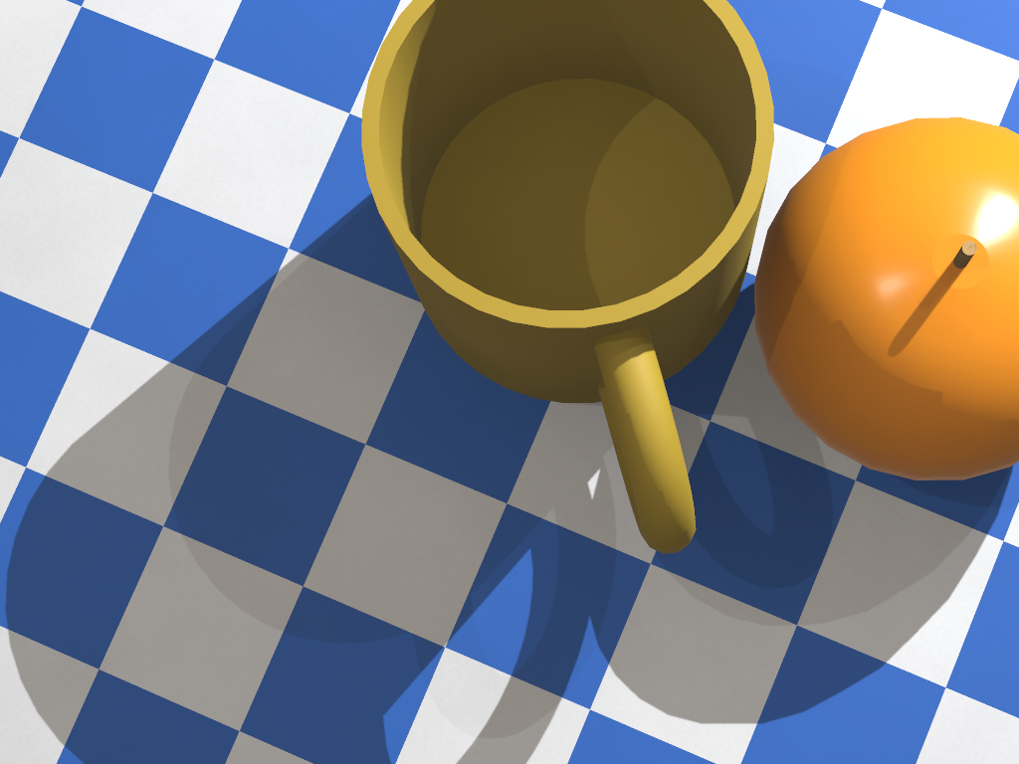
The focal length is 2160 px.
Between the spot at (735,221) and the spot at (424,665), the one more in the foreground is the spot at (735,221).
A straight line from the mug at pixel (576,201) to the spot at (793,401) would be 0.070 m long.
The nearer to the camera, of the mug at pixel (576,201) and the spot at (369,99), is the spot at (369,99).
The spot at (406,105) has a depth from the camera of 0.396 m.
Measured from the camera, the spot at (793,401) is 0.401 m away.
Along the camera's viewing axis, the spot at (633,121) is 0.444 m out.
